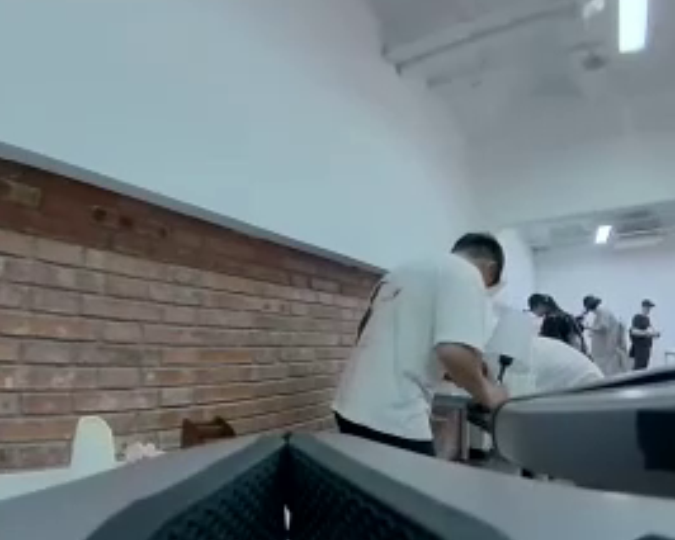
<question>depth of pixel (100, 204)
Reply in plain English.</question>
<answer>It's roughly 0.840 meters from the lens.</answer>
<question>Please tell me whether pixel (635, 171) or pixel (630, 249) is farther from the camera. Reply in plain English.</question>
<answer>The farther one is pixel (630, 249).</answer>
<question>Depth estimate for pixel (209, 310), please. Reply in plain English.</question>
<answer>It's roughly 1.119 meters from the lens.</answer>
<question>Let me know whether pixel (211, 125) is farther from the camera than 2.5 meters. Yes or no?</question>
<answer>no</answer>
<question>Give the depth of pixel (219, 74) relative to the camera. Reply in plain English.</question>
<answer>Its depth is about 1.030 meters.</answer>
